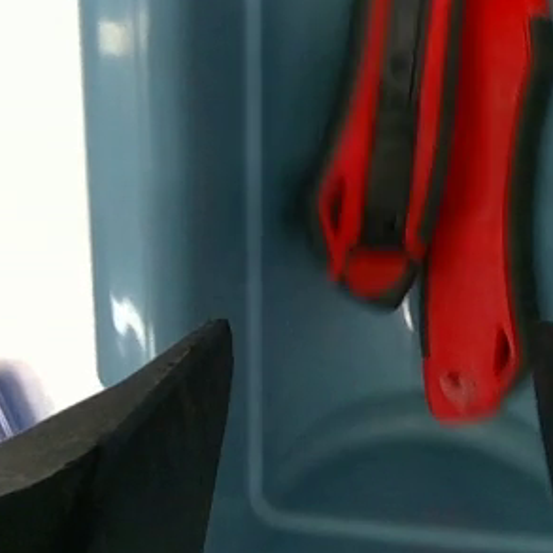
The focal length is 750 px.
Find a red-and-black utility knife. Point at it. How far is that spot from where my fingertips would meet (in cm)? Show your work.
Where the fingertips would meet: pixel (378, 343), depth ≈ 14.9 cm
Red-and-black utility knife: pixel (382, 178), depth ≈ 20.6 cm
Ahead = object depth - fingertip depth = 20.6 - 14.9 = 5.7 cm
Right of the fingertips ≈ 0.0 cm
Down from the fingertips ≈ -3.7 cm
Total distance = √(ahead² + right² + down²) = √(5.7² + 0.0² + (-3.7)²) = 6.8 cm
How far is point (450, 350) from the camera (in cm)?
23.8
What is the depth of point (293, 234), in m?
0.220
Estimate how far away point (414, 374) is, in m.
0.256
